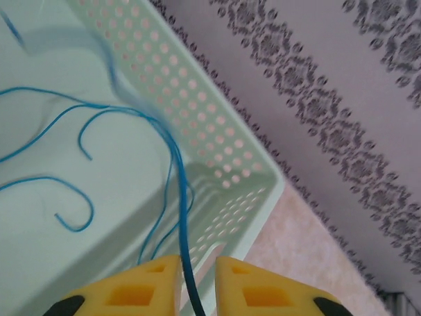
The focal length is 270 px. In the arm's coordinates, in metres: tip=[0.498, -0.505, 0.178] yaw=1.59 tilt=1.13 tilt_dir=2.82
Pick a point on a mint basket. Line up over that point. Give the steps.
Mint basket: pixel (208, 139)
Where the gripper would land: (78, 304)
Error right in the image ≈ 0.084 m
Error up in the image ≈ 0.159 m
Image right, in the arm's axes = (cos(yaw), sin(yaw)) = (cos(1.59), sin(1.59)) = (-0.019, 1.000)
Image up, in the arm's axes = (-sin(yaw), cos(yaw)) = (-1.000, -0.019)
Move = error right * image right + error up * image up = 0.084 * (-0.019, 1.000) + 0.159 * (-1.000, -0.019) = (-0.161, 0.081) m
Goal = tip + move = (0.498, -0.505) + (-0.161, 0.081) = (0.337, -0.424) m
Length of the move = sqrt((-0.161)^2 + 0.081^2) = 0.180 m
Lined up already (within 0.02 m)? 0.180 >= 0.02, so no
